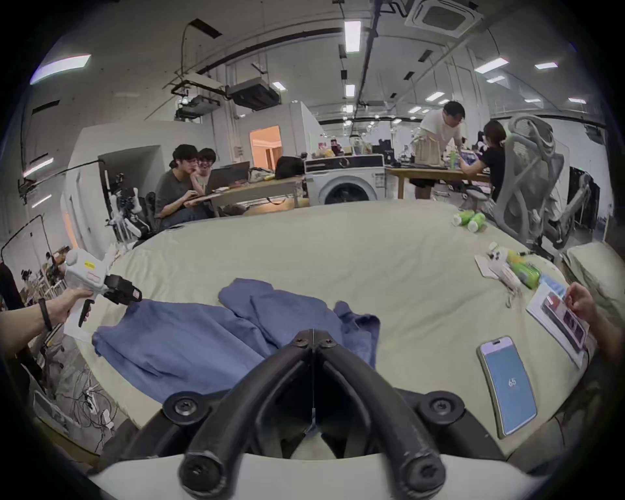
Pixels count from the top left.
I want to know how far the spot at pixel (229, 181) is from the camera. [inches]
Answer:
55.1
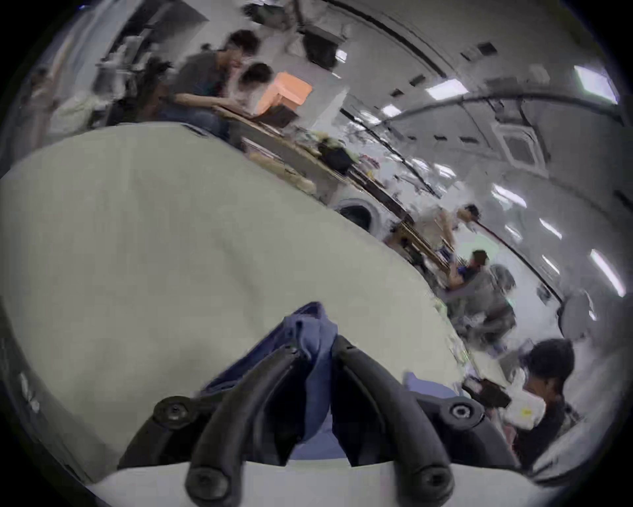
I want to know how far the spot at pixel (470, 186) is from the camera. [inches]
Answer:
191.9
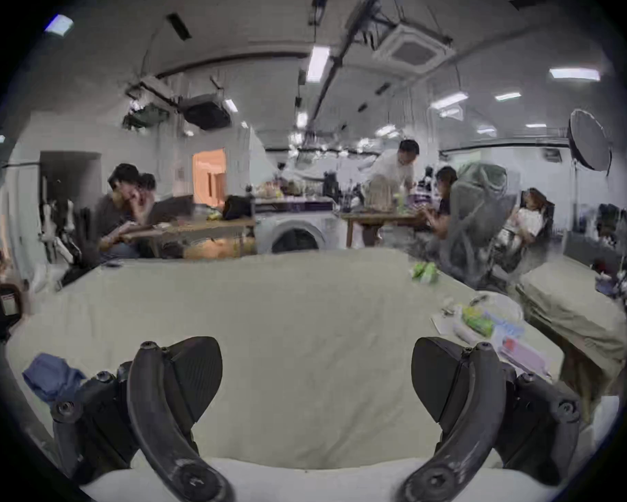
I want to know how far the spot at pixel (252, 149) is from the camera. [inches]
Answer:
223.5
